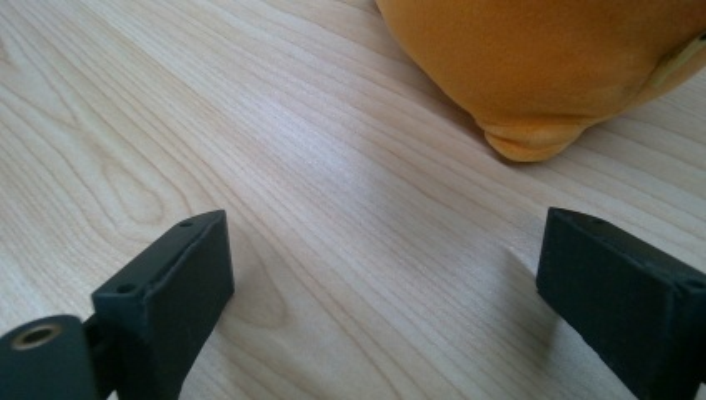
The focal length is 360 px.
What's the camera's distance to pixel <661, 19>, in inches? Approx. 2.7 in.
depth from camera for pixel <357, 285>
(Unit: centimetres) Approx. 10.0 cm.
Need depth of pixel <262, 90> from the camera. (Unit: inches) Approx. 5.3 in.
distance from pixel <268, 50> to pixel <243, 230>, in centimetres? Approx. 7.9 cm.
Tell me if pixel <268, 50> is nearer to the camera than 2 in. No.
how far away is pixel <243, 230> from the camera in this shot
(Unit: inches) Approx. 4.3 in.
